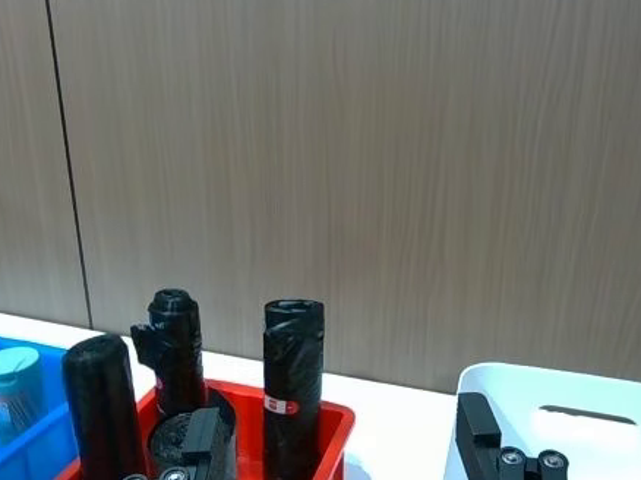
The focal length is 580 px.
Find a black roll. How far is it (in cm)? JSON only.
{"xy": [291, 321], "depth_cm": 42.1}
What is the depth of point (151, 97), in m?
0.623
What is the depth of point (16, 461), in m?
0.421
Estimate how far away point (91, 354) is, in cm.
35.9
